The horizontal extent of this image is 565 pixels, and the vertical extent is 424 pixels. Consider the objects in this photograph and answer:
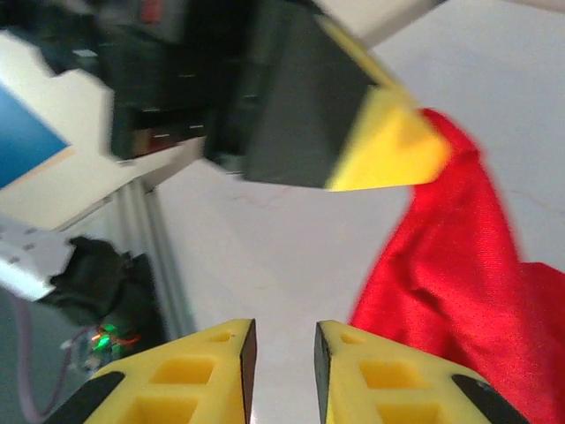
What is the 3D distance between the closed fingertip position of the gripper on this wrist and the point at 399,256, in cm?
6.5

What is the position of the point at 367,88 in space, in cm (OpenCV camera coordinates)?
(2.5, -3.5, 9.8)

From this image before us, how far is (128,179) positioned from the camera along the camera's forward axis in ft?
2.283

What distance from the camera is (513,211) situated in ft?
1.235

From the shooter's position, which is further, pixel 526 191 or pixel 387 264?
pixel 526 191

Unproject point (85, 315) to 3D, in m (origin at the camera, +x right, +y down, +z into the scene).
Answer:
(-0.220, 0.117, 0.387)

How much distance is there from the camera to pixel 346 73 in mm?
99

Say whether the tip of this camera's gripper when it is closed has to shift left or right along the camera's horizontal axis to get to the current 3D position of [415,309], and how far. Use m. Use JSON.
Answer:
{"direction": "right", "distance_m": 0.052}

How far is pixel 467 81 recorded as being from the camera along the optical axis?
0.517m

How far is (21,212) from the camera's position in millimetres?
643

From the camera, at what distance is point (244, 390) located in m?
0.081

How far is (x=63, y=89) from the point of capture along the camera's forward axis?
1.785ft

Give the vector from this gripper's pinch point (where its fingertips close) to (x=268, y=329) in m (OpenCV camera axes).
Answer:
(-0.015, 0.103, 0.307)

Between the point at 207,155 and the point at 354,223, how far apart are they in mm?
335

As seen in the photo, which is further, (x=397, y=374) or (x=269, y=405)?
(x=269, y=405)

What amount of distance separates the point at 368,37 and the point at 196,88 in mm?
706

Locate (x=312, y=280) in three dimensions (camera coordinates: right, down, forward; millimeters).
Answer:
(38, 82, 419)

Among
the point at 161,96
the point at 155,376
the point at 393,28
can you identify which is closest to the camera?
the point at 155,376

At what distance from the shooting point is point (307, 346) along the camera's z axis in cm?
37.3

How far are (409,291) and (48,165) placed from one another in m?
0.671

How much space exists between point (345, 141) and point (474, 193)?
0.046 metres

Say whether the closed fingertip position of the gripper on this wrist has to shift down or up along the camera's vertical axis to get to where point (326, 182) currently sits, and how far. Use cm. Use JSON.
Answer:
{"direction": "up", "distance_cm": 4.3}

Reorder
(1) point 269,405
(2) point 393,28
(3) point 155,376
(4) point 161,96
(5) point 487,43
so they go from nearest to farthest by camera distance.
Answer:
(3) point 155,376 → (4) point 161,96 → (1) point 269,405 → (5) point 487,43 → (2) point 393,28

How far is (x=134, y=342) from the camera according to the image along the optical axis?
0.447 meters

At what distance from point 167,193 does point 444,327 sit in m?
0.571

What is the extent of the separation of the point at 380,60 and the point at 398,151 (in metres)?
0.596

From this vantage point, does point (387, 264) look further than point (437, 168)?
Yes
